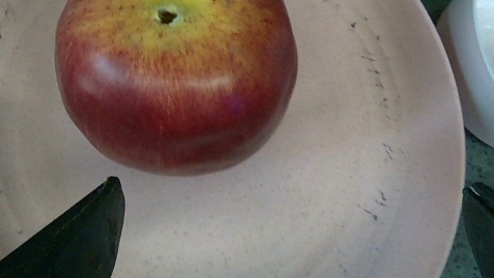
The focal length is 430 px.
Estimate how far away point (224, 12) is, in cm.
11.9
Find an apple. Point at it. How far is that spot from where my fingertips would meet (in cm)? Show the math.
Where the fingertips would meet: at (289, 195), depth: about 10.2 cm
Apple: at (176, 58), depth: about 11.3 cm
Ahead = object depth - fingertip depth = 11.3 - 10.2 = 1.1 cm
Right of the fingertips: about -2.9 cm
Down from the fingertips: about -3.4 cm
Distance = sqrt(ahead^2 + right^2 + down^2) = sqrt(1.1^2 + (-2.9)^2 + (-3.4)^2) = 4.6 cm
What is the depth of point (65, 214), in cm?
8.7
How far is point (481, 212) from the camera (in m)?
0.094
